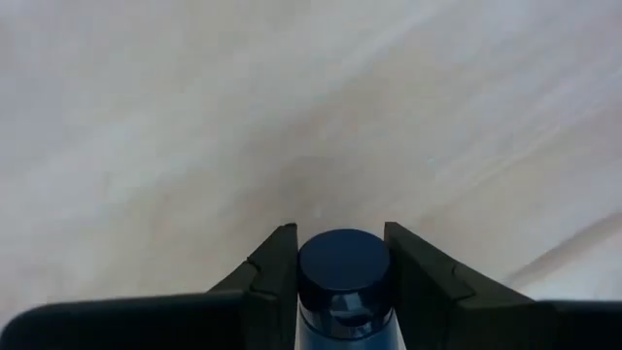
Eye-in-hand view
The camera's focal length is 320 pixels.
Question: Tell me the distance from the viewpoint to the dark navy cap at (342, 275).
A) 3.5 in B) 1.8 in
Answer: A) 3.5 in

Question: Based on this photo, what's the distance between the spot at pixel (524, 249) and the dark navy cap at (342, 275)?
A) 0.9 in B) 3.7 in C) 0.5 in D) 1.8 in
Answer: B) 3.7 in

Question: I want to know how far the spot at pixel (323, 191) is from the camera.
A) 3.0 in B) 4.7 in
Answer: B) 4.7 in

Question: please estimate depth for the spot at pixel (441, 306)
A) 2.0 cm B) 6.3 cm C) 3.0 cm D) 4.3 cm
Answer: B) 6.3 cm

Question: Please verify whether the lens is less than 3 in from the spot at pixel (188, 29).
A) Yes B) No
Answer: B) No

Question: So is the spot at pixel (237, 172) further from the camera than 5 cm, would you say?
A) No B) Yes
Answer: B) Yes

